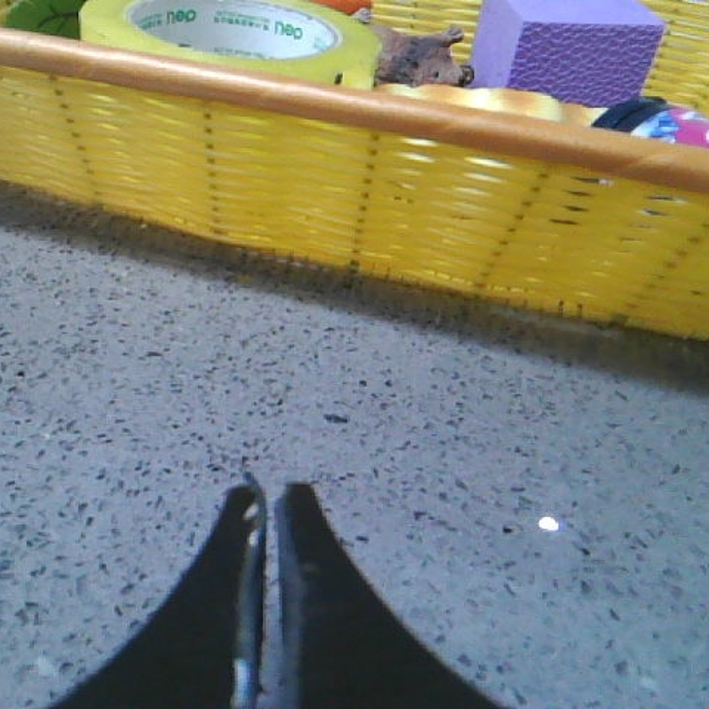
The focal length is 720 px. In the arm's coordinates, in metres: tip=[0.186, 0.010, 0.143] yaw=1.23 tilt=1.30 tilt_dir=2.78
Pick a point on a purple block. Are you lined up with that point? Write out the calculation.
Purple block: at (566, 50)
Going straight down, the gripper lands at: (258, 652)
Error right in the picture ≈ 0.127 m
Error up in the picture ≈ 0.238 m
Picture right, in the arm's axes = (cos(yaw), sin(yaw)) = (cos(1.23), sin(1.23)) = (0.334, 0.942)
Picture up, in the arm's axes = (-sin(yaw), cos(yaw)) = (-0.942, 0.334)
Move = error right · picture right + error up · picture up = 0.127 · (0.334, 0.942) + 0.238 · (-0.942, 0.334) = (-0.182, 0.199) m
Target = tip + move = (0.186, 0.010) + (-0.182, 0.199) = (0.004, 0.209) m
Length of the move = √((-0.182)² + 0.199²) = 0.270 m
Lined up (within 0.02 m)? 0.270 ≥ 0.02, so no
